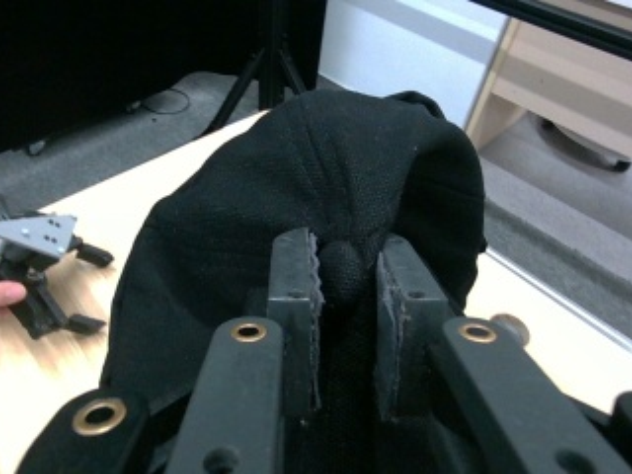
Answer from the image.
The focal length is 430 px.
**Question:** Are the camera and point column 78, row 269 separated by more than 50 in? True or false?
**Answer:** false

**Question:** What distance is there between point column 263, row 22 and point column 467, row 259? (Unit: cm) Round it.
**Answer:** about 153 cm

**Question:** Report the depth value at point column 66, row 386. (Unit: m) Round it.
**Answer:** about 0.44 m

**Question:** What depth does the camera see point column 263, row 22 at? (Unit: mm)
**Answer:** about 1481 mm

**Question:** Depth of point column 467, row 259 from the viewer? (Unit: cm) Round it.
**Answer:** about 17 cm

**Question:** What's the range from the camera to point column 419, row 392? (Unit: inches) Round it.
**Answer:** about 3 in

